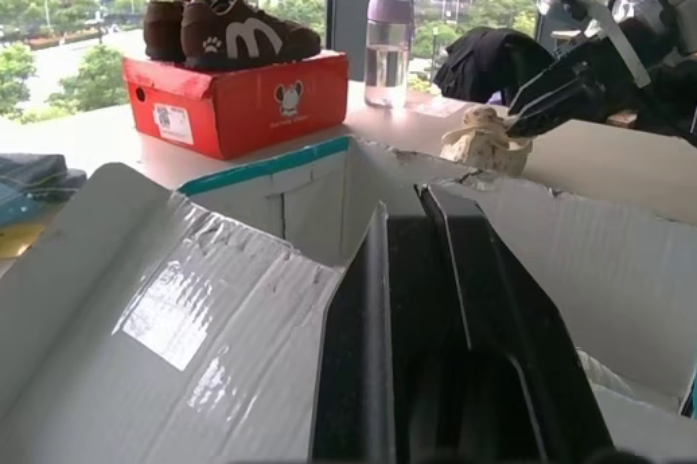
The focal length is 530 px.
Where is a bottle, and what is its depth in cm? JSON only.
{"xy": [388, 49], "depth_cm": 74.4}
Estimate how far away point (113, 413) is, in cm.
15.1
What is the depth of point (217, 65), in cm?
52.7
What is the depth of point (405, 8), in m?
0.735
